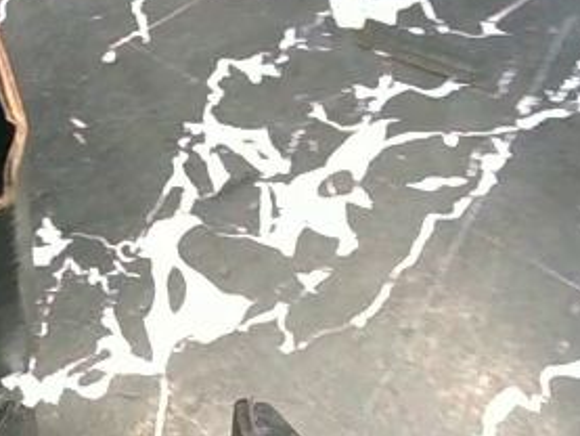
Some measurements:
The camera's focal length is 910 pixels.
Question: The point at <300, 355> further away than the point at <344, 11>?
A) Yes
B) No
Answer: B

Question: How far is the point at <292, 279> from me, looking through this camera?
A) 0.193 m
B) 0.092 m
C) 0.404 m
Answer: A

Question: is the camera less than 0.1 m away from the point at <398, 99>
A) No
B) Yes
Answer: A

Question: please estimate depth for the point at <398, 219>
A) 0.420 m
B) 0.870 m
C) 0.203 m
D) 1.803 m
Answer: C

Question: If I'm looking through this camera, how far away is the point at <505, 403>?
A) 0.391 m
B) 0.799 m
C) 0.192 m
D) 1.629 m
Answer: C

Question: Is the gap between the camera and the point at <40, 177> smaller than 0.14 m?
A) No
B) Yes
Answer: A

